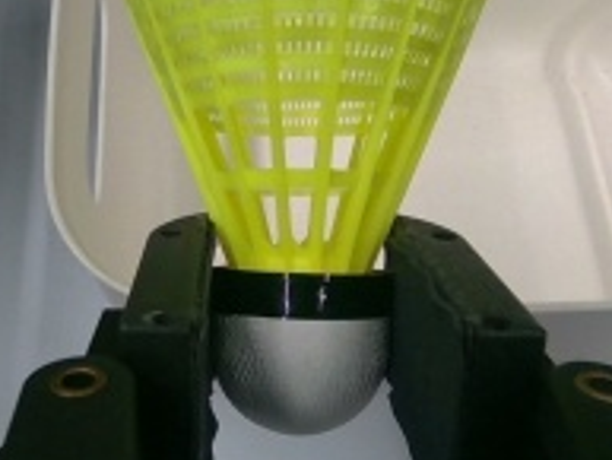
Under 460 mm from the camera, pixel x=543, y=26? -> Yes.
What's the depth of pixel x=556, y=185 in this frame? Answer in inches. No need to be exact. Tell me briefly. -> Pixel x=556, y=185 appears at a camera distance of 14 in.
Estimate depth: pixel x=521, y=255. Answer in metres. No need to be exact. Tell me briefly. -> Looking through the camera, pixel x=521, y=255 is about 0.33 m away.
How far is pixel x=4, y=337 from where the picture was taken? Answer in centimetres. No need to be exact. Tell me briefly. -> The camera is separated from pixel x=4, y=337 by 28 cm.
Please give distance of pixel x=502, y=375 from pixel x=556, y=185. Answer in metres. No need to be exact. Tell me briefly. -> Pixel x=556, y=185 lies at a distance from pixel x=502, y=375 of about 0.29 m.
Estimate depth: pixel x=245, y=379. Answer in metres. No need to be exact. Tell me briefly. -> The range from the camera to pixel x=245, y=379 is 0.09 m.
